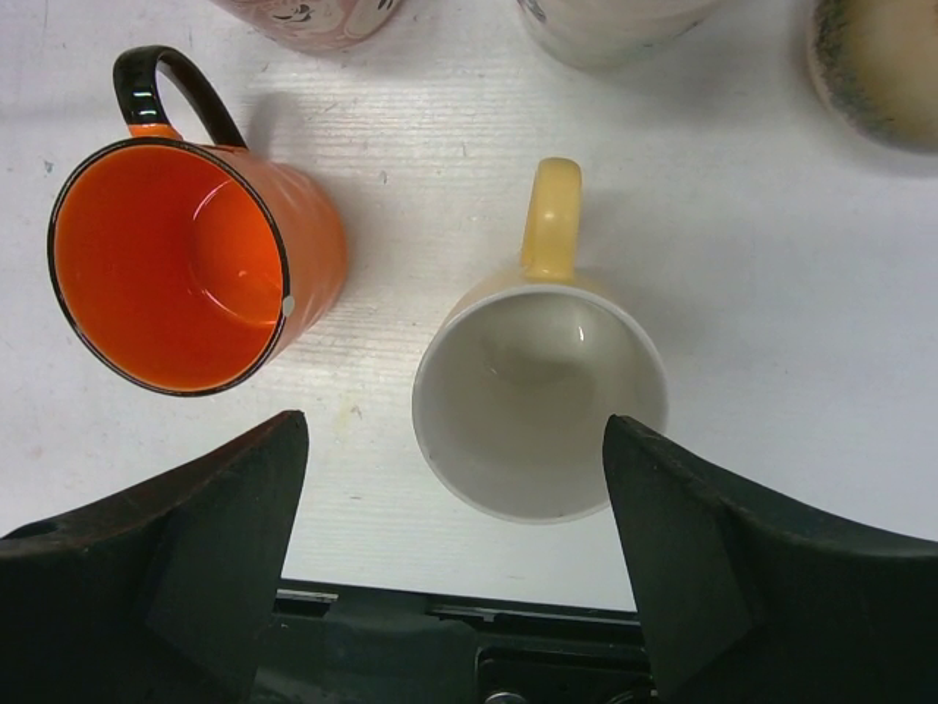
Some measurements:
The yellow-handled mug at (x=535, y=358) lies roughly 13.6 cm from the fingertips.
